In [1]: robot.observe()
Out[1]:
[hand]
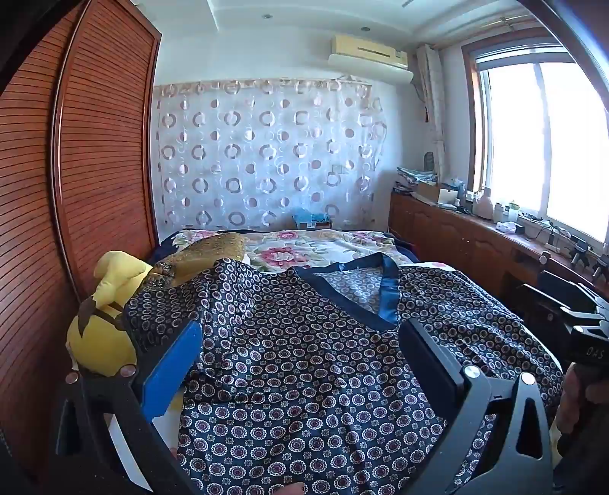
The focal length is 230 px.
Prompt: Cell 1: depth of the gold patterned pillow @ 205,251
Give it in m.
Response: 0.4

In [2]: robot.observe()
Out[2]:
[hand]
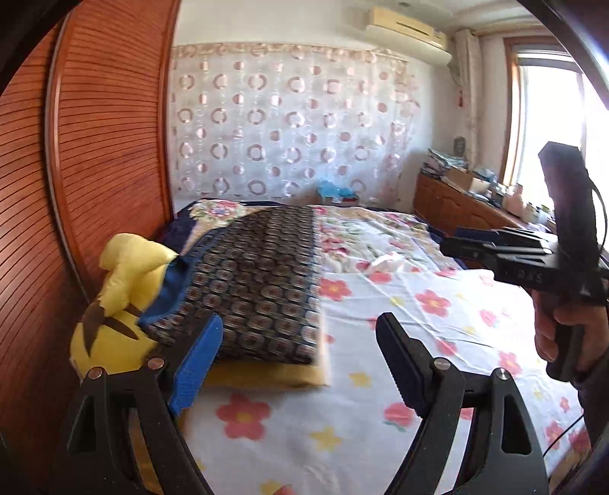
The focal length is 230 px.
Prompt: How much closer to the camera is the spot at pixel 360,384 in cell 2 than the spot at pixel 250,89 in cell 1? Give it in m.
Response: 1.4

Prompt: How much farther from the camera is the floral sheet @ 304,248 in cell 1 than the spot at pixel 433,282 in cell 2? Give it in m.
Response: 0.9

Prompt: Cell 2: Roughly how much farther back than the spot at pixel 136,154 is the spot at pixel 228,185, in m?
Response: 1.1

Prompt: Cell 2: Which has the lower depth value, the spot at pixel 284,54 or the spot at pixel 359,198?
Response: spot at pixel 284,54

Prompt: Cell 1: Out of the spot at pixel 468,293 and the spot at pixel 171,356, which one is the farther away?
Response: spot at pixel 468,293

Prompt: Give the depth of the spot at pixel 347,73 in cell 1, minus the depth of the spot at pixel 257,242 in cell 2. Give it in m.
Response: 1.4

